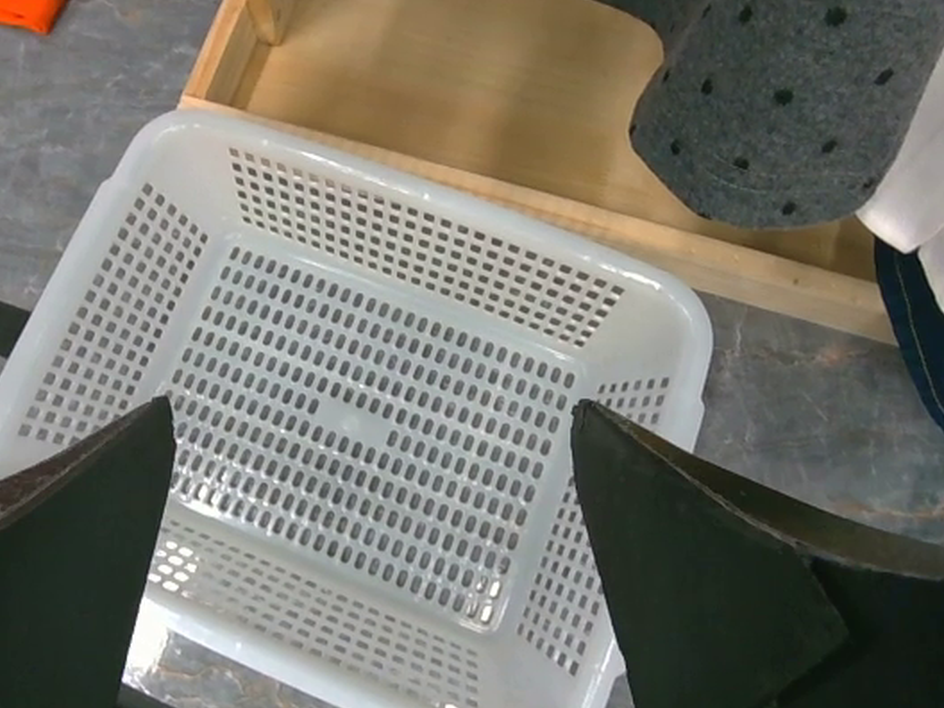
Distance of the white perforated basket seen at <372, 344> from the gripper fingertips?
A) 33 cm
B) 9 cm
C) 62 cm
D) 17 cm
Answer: A) 33 cm
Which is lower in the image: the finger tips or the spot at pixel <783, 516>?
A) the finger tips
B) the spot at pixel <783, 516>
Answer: B) the spot at pixel <783, 516>
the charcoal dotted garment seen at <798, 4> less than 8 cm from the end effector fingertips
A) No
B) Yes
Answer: A) No
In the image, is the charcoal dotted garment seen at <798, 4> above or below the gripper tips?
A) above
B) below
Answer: A) above
